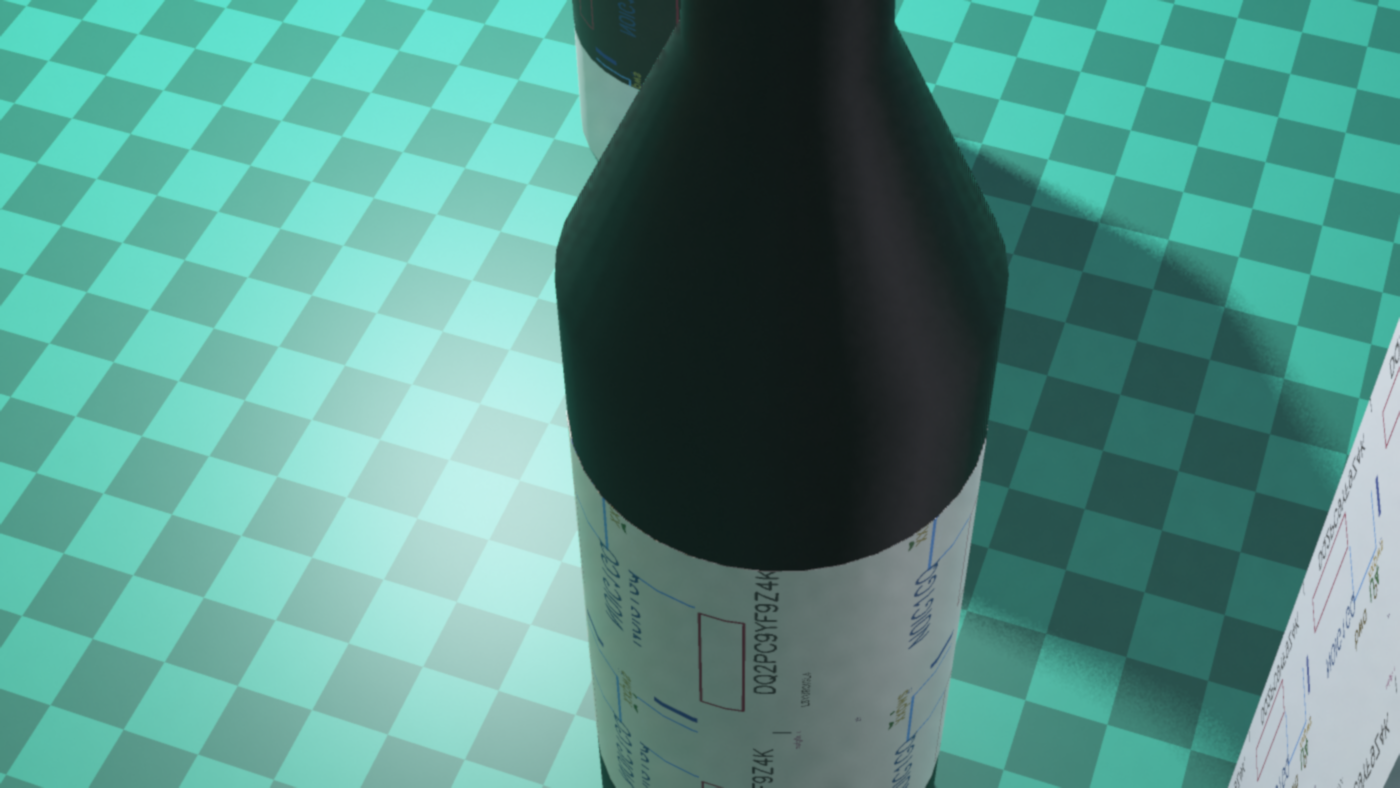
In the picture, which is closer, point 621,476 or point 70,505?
point 621,476

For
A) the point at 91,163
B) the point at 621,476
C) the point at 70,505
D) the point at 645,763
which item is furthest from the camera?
the point at 91,163

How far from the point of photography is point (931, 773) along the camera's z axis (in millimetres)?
463

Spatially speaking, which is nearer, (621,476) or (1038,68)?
(621,476)

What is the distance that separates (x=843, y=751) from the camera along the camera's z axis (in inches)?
16.40

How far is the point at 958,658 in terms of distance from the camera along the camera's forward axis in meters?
0.529

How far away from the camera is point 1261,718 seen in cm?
41.7

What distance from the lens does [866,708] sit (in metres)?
0.407

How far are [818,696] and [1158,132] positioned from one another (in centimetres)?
30.4

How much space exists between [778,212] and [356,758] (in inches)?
9.60

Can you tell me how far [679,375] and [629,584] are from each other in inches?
2.52

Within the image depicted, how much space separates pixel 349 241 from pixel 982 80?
0.199 m

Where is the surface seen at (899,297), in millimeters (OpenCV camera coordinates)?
(31, -15, 331)

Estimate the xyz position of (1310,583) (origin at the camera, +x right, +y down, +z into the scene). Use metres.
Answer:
(0.108, 0.034, 0.382)

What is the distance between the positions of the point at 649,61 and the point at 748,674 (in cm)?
24.6

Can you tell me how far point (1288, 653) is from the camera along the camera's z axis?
1.301 ft

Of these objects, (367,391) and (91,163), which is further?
(91,163)

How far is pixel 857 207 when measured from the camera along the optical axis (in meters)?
0.321

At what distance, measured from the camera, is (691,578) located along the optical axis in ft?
1.221

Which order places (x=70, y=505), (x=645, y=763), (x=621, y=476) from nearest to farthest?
(x=621, y=476)
(x=645, y=763)
(x=70, y=505)

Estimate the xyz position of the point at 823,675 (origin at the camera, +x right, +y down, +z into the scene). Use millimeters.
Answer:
(22, 51, 392)

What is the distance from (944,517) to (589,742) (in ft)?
0.553

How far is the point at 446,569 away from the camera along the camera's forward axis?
54.8 centimetres
